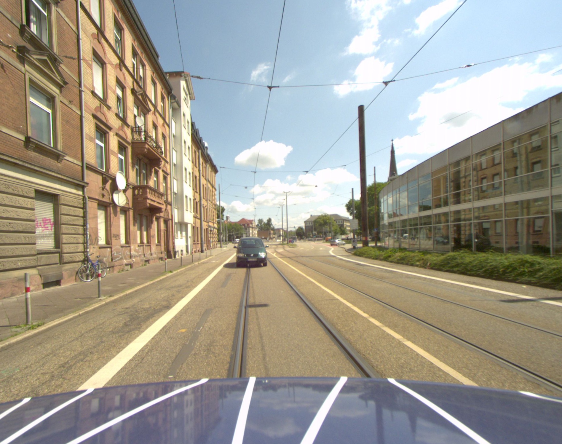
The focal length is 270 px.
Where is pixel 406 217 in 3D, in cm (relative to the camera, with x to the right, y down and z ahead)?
(1114, -26, 2605)

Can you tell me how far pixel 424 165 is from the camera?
2273 cm

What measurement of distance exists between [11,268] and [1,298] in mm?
863

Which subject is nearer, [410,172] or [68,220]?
[68,220]

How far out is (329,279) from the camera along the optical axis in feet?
34.4

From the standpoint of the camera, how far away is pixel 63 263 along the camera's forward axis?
895 centimetres

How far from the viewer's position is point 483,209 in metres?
17.6

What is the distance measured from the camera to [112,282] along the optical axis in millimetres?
10252

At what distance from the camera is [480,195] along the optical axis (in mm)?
17713

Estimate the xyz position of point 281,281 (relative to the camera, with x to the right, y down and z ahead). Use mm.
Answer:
(-58, 2323, 10447)

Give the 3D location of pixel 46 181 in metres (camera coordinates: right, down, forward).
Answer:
(-8.04, -1.39, 8.54)

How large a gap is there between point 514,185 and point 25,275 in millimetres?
20925

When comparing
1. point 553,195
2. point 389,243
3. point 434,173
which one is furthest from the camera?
point 389,243

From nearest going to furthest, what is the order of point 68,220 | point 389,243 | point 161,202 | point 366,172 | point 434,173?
1. point 68,220
2. point 161,202
3. point 434,173
4. point 366,172
5. point 389,243

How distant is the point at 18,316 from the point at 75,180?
639 centimetres

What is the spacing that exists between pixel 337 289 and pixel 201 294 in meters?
4.32

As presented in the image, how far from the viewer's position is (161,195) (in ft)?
58.6

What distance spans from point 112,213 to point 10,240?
597 centimetres

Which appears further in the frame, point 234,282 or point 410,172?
point 410,172

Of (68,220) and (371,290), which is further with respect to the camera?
(68,220)

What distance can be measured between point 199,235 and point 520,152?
3037 cm

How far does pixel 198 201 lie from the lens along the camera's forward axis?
3487cm

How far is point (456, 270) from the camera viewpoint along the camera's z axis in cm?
1127
